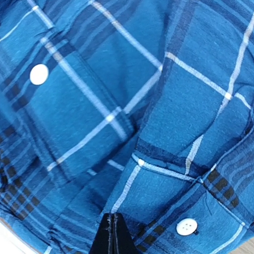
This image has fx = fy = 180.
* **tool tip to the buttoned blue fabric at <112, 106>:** 6.5 cm.
